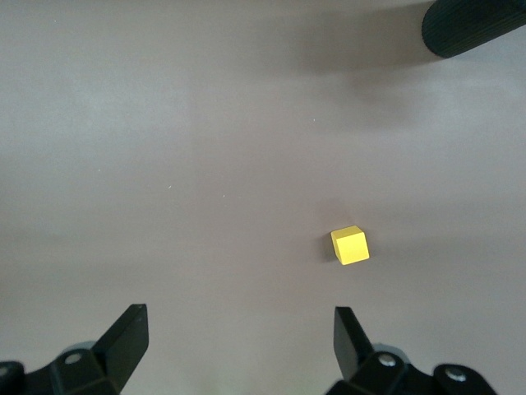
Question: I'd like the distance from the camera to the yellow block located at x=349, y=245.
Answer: Roughly 21.3 inches.

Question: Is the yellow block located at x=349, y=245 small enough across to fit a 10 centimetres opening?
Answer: Yes.

